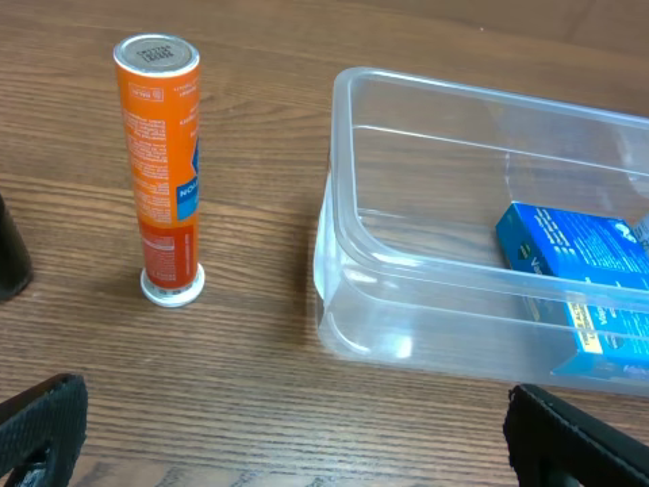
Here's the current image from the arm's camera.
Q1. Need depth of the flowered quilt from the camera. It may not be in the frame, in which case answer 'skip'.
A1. skip

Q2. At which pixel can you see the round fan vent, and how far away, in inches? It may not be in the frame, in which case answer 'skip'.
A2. skip

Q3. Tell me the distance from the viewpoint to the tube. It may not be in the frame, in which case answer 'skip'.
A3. It's 6.3 inches away.

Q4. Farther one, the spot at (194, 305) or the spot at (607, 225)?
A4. The spot at (607, 225) is more distant.

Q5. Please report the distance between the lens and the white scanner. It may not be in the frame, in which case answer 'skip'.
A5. skip

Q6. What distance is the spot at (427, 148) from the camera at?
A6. The depth is 10.4 inches.

